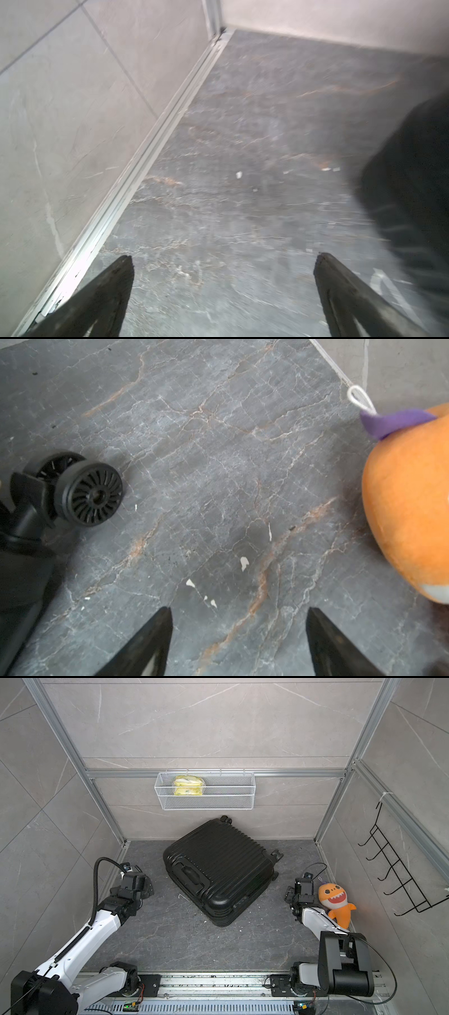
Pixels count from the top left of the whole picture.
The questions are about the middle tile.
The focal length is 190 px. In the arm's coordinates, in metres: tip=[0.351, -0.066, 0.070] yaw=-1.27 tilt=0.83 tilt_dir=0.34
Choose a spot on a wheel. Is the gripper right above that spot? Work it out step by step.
Wheel: pixel (89, 493)
Going straight down, the gripper lands at: (246, 604)
Gap right in the picture: about -0.123 m
Gap up in the picture: about 0.075 m
Picture right, in the arm's axes = (cos(yaw), sin(yaw)) = (cos(-1.27), sin(-1.27)) = (0.296, -0.955)
Picture up, in the arm's axes = (-sin(yaw), cos(yaw)) = (0.955, 0.296)
Move = gap right * picture right + gap up * picture up = -0.123 * (0.296, -0.955) + 0.075 * (0.955, 0.296) = (0.035, 0.140) m
New position = tip + move = (0.351, -0.066) + (0.035, 0.140) = (0.386, 0.074) m
Length of the move = sqrt(0.035^2 + 0.140^2) = 0.144 m
Lined up (within 0.02 m)? 0.144 >= 0.02, so no
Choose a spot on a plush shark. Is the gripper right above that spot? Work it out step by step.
Plush shark: pixel (448, 502)
Going straight down, the gripper lands at: (246, 604)
Gap right in the picture: about 0.103 m
Gap up in the picture: about 0.051 m
Picture right, in the arm's axes = (cos(yaw), sin(yaw)) = (cos(-1.27), sin(-1.27)) = (0.296, -0.955)
Picture up, in the arm's axes = (-sin(yaw), cos(yaw)) = (0.955, 0.296)
Move = gap right * picture right + gap up * picture up = 0.103 * (0.296, -0.955) + 0.051 * (0.955, 0.296) = (0.079, -0.083) m
New position = tip + move = (0.351, -0.066) + (0.079, -0.083) = (0.430, -0.149) m
Length of the move = sqrt(0.079^2 + (-0.083)^2) = 0.115 m
Lined up (within 0.02 m)? 0.115 >= 0.02, so no
